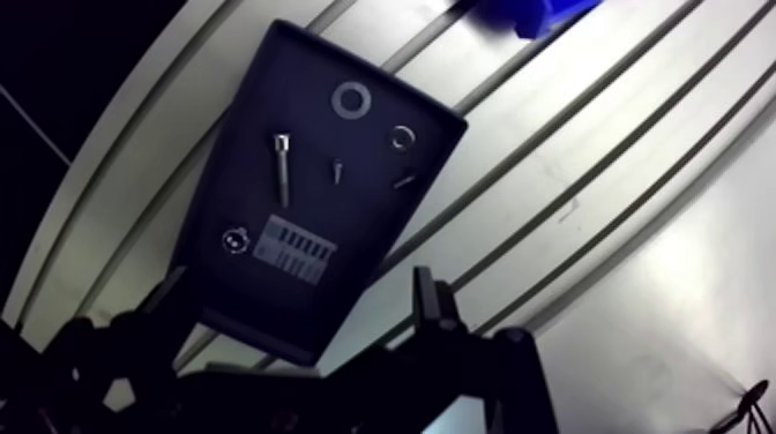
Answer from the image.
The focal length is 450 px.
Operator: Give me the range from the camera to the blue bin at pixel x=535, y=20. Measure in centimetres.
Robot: 20.0 cm, roughly.
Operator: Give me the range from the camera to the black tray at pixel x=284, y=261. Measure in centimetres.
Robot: 30.4 cm, roughly.
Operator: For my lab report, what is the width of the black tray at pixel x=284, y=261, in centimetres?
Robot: I'd say 13.0 cm.
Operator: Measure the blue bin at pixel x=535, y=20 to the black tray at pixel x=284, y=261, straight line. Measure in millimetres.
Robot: It comes to 222 mm.
